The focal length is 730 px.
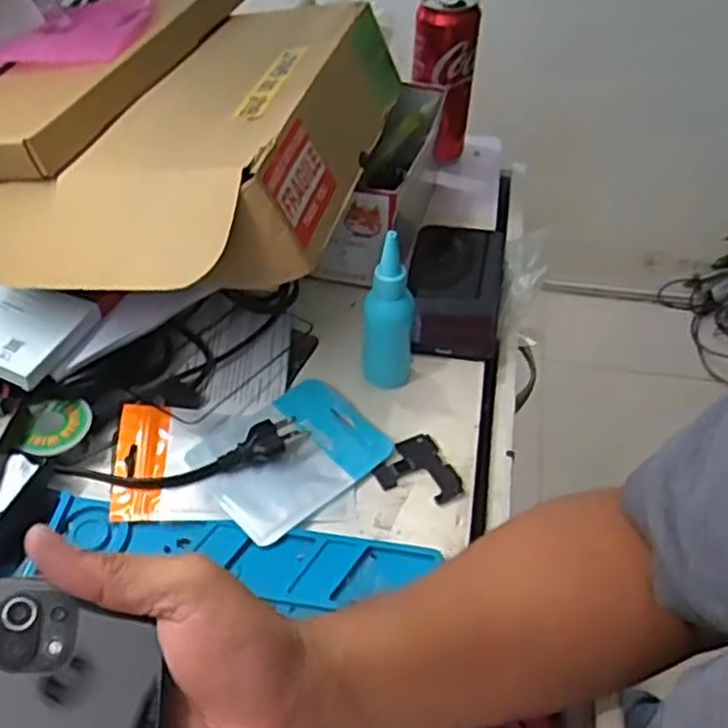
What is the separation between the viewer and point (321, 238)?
459mm

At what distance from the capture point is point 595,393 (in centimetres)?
165.3

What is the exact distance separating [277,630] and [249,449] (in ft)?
0.66

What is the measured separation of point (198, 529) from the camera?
0.46 meters

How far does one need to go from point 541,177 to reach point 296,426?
1.09 metres

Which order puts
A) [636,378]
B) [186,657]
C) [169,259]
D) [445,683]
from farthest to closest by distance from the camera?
1. [636,378]
2. [169,259]
3. [445,683]
4. [186,657]

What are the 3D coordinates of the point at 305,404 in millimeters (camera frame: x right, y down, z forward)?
(-43, 30, 526)

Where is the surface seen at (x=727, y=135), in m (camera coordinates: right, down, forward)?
(0.660, -0.412, 1.440)

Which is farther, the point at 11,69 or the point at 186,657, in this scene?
the point at 11,69

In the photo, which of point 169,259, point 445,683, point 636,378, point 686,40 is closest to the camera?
point 445,683

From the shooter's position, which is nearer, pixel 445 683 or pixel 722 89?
pixel 445 683

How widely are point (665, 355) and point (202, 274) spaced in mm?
1389

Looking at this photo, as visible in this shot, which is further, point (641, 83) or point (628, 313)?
point (628, 313)

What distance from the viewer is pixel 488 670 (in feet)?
1.12

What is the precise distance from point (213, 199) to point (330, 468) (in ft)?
0.62

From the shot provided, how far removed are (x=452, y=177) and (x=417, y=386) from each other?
283 mm

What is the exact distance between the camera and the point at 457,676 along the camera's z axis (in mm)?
335

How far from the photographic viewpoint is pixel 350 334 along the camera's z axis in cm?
60.9

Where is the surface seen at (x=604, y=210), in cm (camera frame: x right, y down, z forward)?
(47.8, -30.3, 154.7)

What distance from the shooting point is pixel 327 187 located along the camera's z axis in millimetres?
487

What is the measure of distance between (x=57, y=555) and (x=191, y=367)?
0.28 m

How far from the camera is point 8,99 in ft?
1.68

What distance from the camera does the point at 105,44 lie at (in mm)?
550
